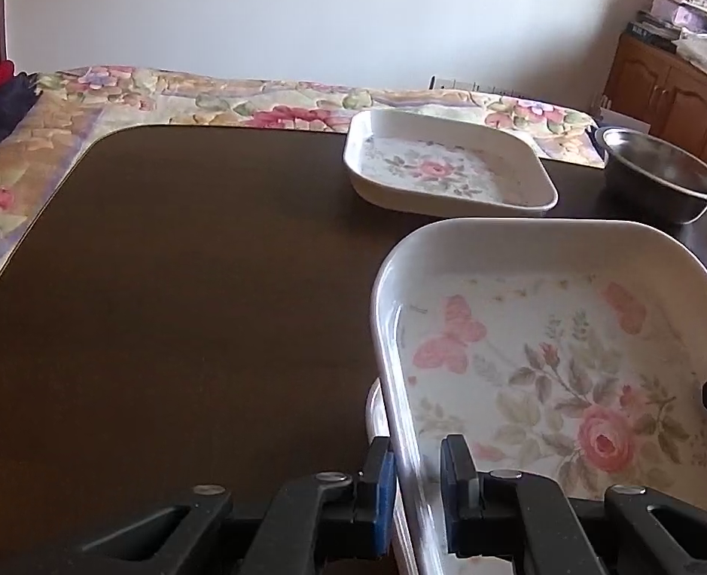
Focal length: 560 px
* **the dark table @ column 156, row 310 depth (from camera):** 25.4 cm
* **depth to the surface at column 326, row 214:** 34.1 cm
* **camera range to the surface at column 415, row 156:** 42.2 cm
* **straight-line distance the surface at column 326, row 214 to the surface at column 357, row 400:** 14.7 cm
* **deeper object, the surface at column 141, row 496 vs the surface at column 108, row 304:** the surface at column 108, row 304
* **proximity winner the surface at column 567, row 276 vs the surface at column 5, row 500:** the surface at column 5, row 500
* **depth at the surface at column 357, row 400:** 22.5 cm
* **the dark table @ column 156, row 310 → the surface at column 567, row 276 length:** 18.2 cm
